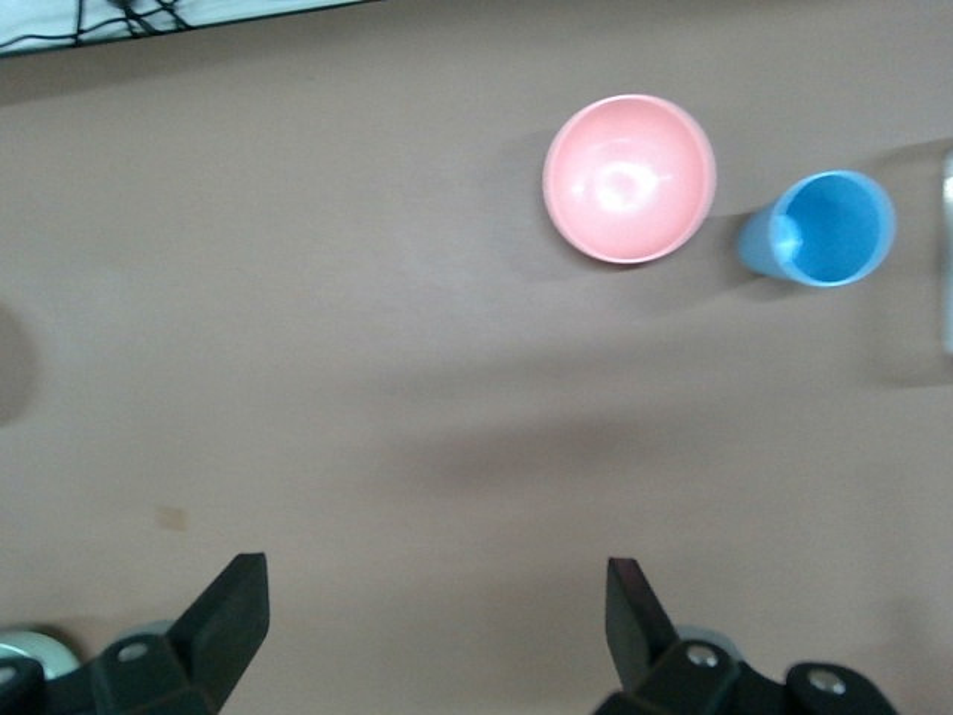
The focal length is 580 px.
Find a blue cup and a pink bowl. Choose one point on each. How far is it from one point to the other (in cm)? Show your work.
Blue cup: at (825, 234), depth ≈ 47.4 cm
Pink bowl: at (630, 164), depth ≈ 50.8 cm
Offset across the image ≈ 16.8 cm
Depth offset = 50.8 - 47.4 = 3.4 cm
Distance = √(offset across the image² + depth offset²) = √(16.8² + 3.4²) = 17.1 cm
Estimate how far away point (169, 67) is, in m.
0.531
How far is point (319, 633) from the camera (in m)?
0.584
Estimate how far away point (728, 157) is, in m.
0.517
